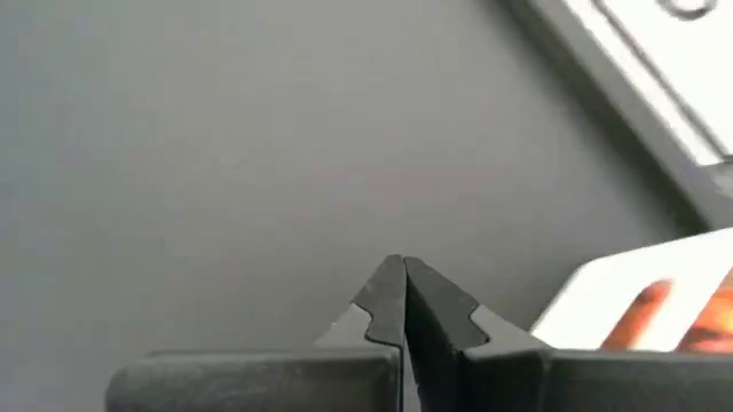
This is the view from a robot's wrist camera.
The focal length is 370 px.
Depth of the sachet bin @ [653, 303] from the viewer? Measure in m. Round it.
Roughly 0.13 meters from the viewpoint.
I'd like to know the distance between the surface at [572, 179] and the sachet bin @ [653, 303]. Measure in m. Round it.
approx 0.10 meters
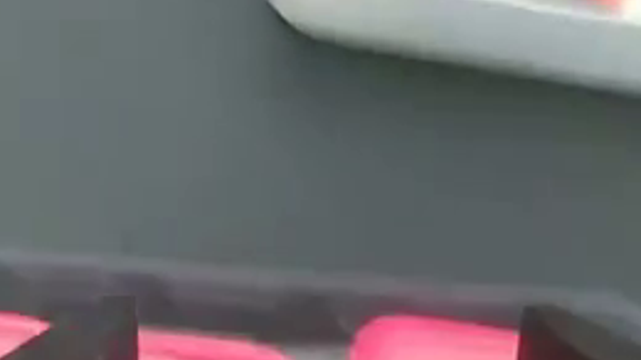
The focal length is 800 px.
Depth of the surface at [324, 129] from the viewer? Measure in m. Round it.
Roughly 0.28 meters from the viewpoint.
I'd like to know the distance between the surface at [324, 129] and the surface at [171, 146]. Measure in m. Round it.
approx 0.05 meters
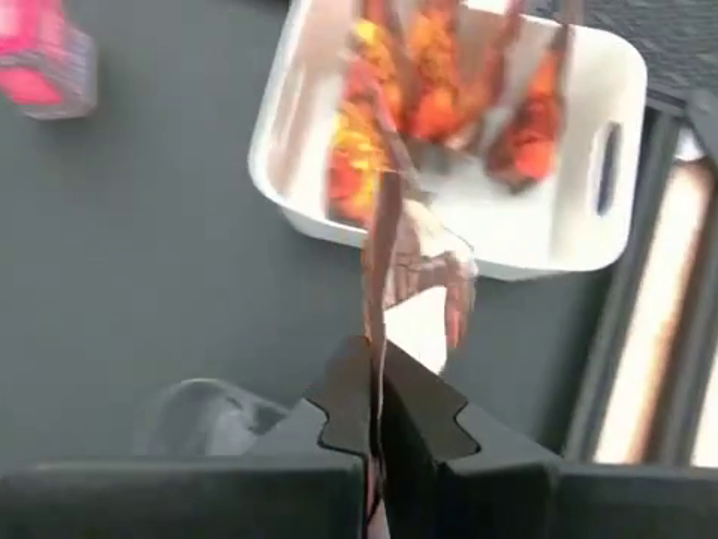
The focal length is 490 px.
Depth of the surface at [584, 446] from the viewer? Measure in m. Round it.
Roughly 0.30 meters from the viewpoint.
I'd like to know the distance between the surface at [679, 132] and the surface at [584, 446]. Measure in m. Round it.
approx 0.22 meters
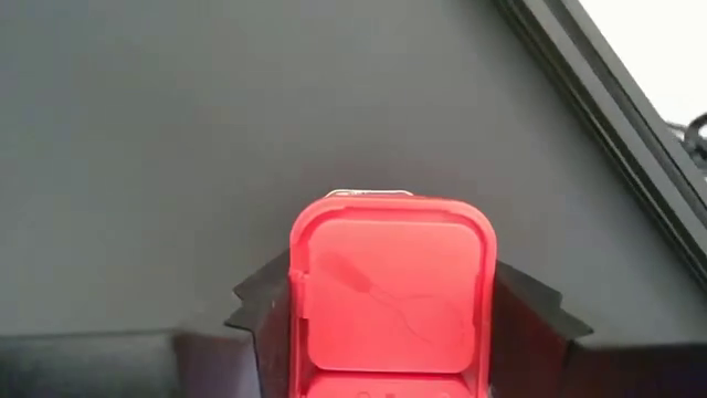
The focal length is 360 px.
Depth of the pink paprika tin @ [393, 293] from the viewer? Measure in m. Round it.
Roughly 0.08 meters from the viewpoint.
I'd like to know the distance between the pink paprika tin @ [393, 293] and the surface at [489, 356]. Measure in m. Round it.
approx 0.03 meters
